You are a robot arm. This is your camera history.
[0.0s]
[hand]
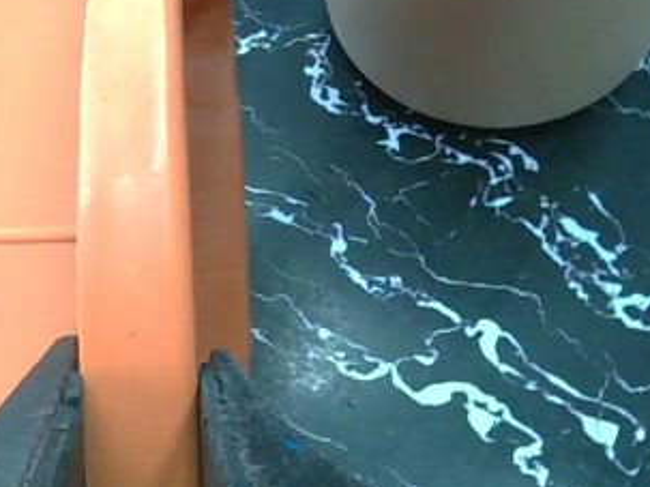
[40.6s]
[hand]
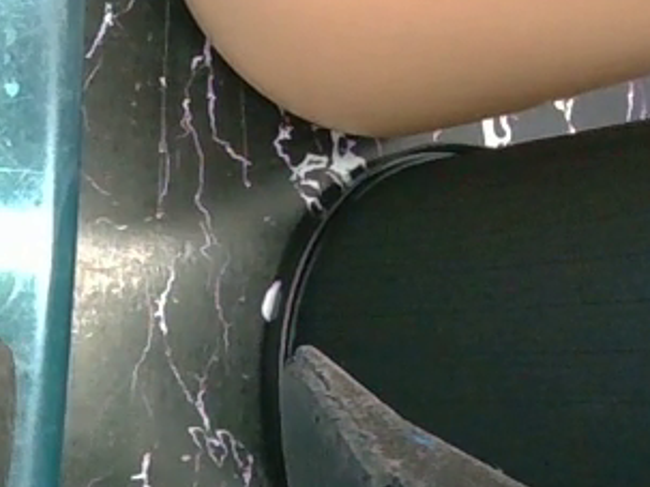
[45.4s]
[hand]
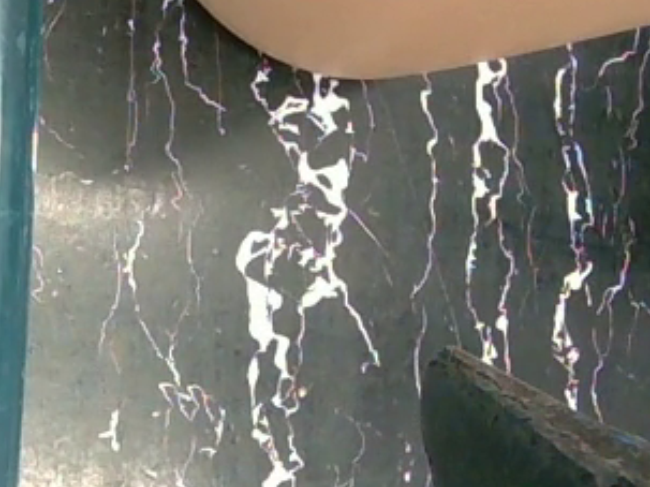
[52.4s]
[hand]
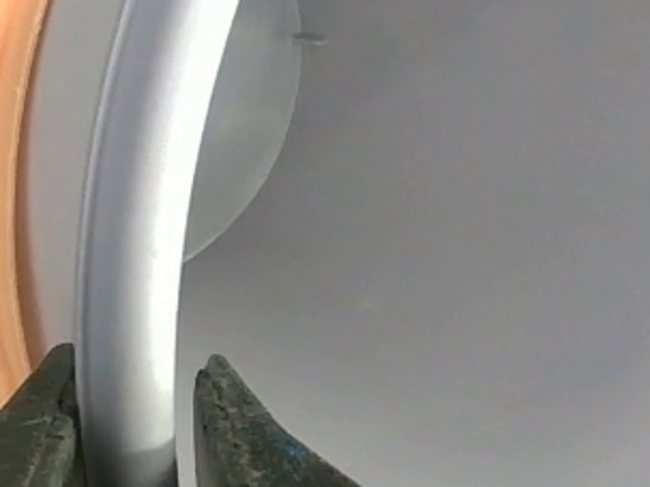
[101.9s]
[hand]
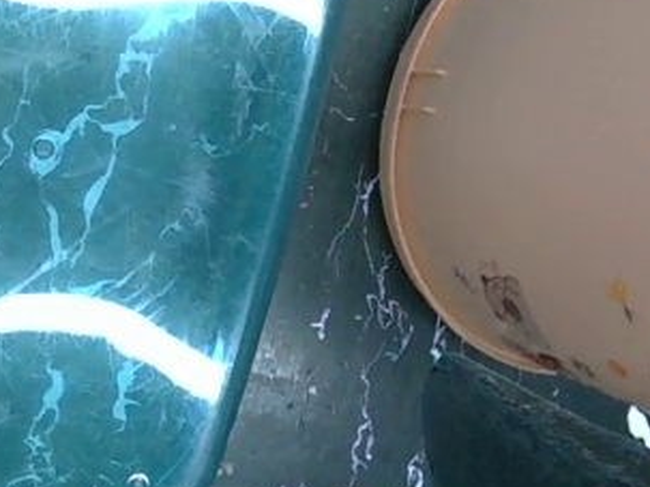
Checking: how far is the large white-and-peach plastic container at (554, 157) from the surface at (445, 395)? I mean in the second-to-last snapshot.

distance from the large white-and-peach plastic container at (554, 157) to the surface at (445, 395) is roughly 8 centimetres

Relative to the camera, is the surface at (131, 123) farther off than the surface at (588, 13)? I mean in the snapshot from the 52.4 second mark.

No

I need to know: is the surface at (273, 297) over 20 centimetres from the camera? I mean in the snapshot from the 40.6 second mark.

Yes

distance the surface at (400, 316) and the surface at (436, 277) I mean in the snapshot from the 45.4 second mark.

In the real scene, the surface at (400, 316) and the surface at (436, 277) are separated by 3 centimetres, point to point.

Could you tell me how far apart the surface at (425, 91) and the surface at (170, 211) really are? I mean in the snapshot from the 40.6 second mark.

The surface at (170, 211) lies at a distance from the surface at (425, 91) of about 11 centimetres.

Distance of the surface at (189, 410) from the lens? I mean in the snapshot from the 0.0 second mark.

The surface at (189, 410) is at a depth of 12 centimetres.

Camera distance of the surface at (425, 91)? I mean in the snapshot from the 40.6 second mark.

The surface at (425, 91) has a depth from the camera of 37 centimetres.

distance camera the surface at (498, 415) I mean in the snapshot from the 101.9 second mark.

In camera coordinates, the surface at (498, 415) has a depth of 12 centimetres.

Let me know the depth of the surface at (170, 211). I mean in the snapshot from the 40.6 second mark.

The camera's distance to the surface at (170, 211) comes out to 39 centimetres.

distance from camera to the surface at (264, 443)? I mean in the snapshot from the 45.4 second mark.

The camera sees the surface at (264, 443) at a depth of 41 centimetres.

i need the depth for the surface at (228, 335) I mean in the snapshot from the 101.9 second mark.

From where the picture was taken, the surface at (228, 335) is about 36 centimetres away.

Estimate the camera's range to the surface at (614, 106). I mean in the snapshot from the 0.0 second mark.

Along the camera's viewing axis, the surface at (614, 106) is 62 centimetres out.

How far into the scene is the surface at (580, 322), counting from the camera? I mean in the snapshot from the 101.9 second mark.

The surface at (580, 322) sits 37 centimetres from the camera.

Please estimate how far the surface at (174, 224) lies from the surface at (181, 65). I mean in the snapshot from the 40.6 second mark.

The surface at (181, 65) lies at a distance from the surface at (174, 224) of about 7 centimetres.

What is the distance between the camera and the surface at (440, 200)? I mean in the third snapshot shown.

The depth of the surface at (440, 200) is 47 centimetres.

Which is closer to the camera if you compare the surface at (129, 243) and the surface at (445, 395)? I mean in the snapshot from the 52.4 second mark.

Of the surface at (129, 243) and the surface at (445, 395), the lower depth value goes to the surface at (129, 243).

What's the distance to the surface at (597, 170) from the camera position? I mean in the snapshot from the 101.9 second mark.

Relative to the camera, the surface at (597, 170) sits at a depth of 35 centimetres.

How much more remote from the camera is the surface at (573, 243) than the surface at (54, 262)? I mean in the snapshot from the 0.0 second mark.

From the camera, the surface at (573, 243) is more distant than the surface at (54, 262) by 42 centimetres.

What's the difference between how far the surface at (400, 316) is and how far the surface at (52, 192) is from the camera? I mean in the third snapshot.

The distance from the camera to the surface at (400, 316) exceeds that to the surface at (52, 192) by 10 centimetres.

